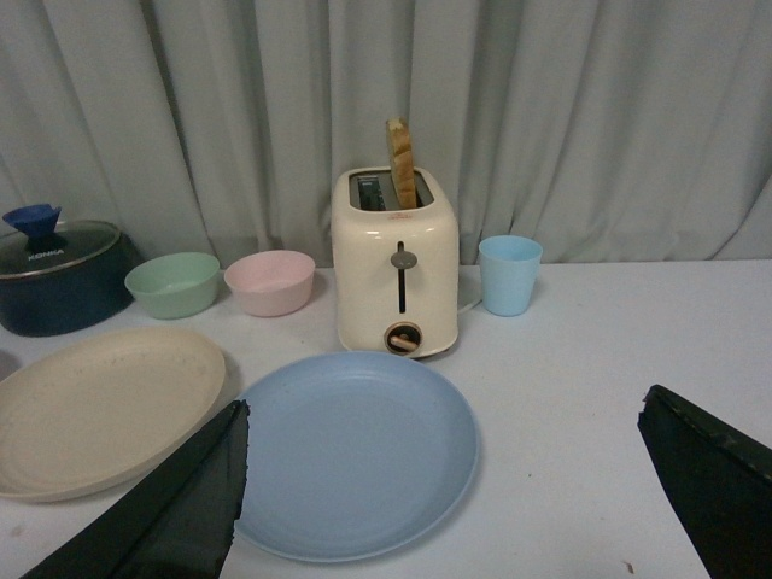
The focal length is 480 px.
Query: Measure the sideways offset of the toaster at pixel (395, 253) from the jaws. Give it in millimeters. Reply in plain English.
Result: Seen from the wrist camera, the toaster at pixel (395, 253) is offset from the fingertips by 1 millimetre to the left.
Query: What tool-frame translation puts the tip on the blue plate at pixel (366, 443) (millimeters)? Reply in plain English.
Result: For the tool tip to get to the blue plate at pixel (366, 443), move it 27 millimetres to the left, 257 millimetres down and 227 millimetres forward.
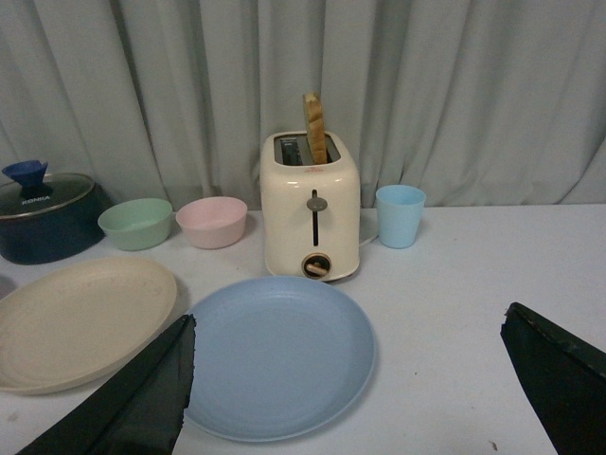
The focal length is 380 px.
Query: Measure the sideways offset of the blue plate at pixel (285, 357) from the jaws. Give it in millimeters. Reply in plain English.
Result: Seen from the wrist camera, the blue plate at pixel (285, 357) is offset from the fingertips by 28 millimetres to the left.
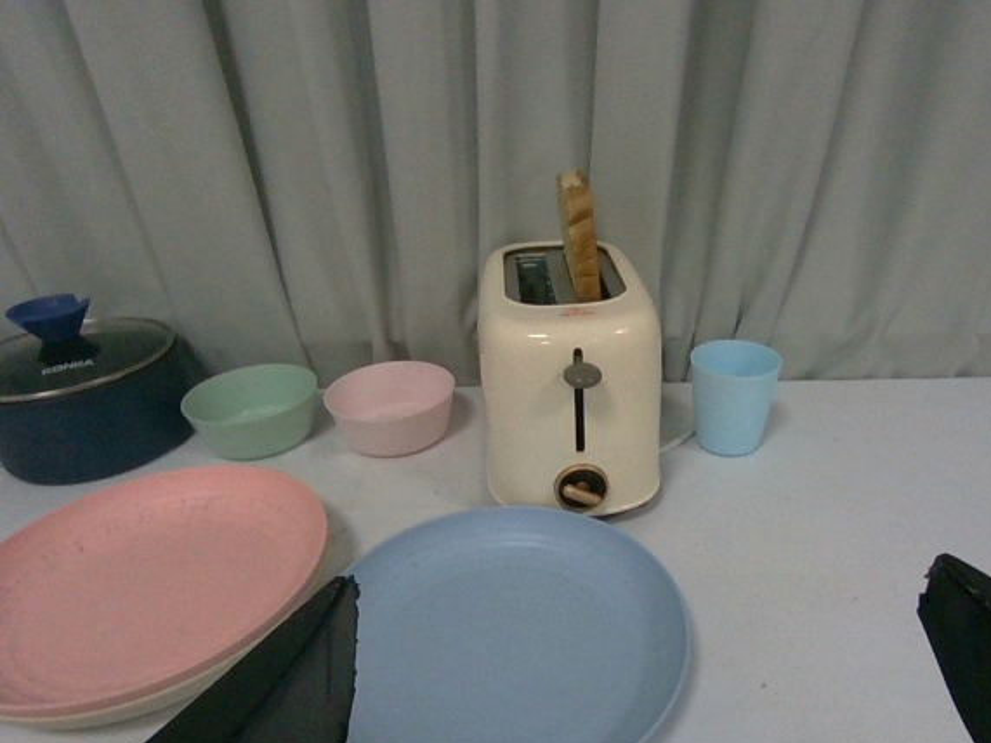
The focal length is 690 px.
Query: Measure the sideways offset of the blue plate at pixel (523, 658) from the jaws. Give it in millimeters. Reply in plain English.
Result: Seen from the wrist camera, the blue plate at pixel (523, 658) is offset from the fingertips by 28 millimetres to the left.
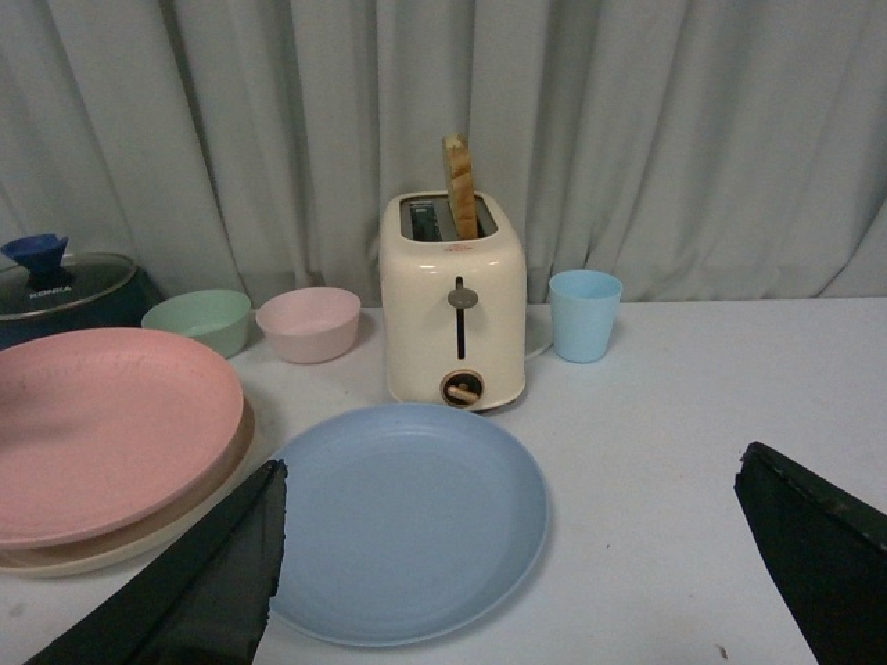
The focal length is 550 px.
Query: Measure the sideways offset of the blue plate at pixel (417, 504) from the jaws. Give it in millimeters. Reply in plain English.
Result: Seen from the wrist camera, the blue plate at pixel (417, 504) is offset from the fingertips by 29 millimetres to the left.
